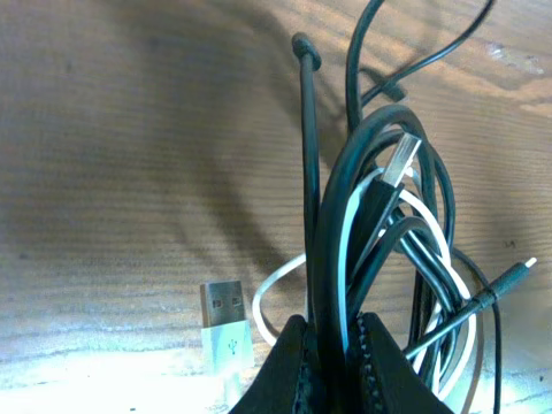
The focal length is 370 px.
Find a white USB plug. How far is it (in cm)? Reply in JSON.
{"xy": [225, 331], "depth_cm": 18.8}
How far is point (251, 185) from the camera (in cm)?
20.1
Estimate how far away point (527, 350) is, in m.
0.32
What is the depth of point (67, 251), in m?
0.16
